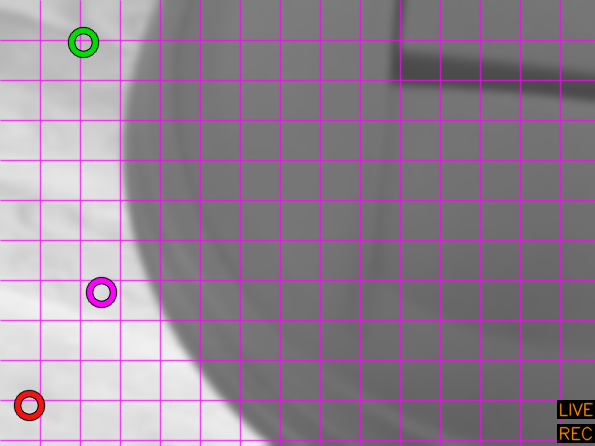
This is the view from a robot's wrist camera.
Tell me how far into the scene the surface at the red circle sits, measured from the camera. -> It's 26.9 cm away.
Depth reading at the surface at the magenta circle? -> The camera is 28.7 cm from the surface at the magenta circle.
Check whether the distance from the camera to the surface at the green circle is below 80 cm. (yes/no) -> yes
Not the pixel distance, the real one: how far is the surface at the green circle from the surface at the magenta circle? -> Somewhere around 15.0 cm.
